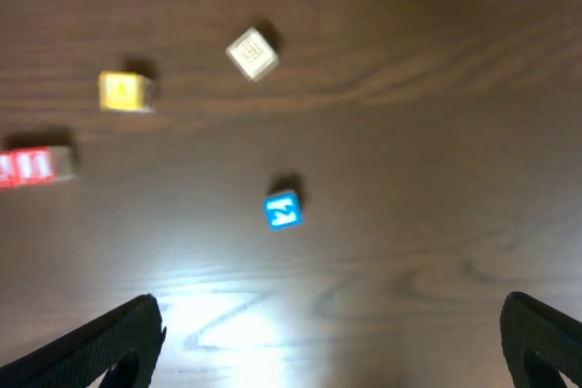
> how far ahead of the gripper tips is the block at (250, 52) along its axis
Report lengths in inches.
10.3 in
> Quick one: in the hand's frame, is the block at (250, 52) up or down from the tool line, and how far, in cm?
5.6 cm up
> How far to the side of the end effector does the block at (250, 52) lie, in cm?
6.8 cm left
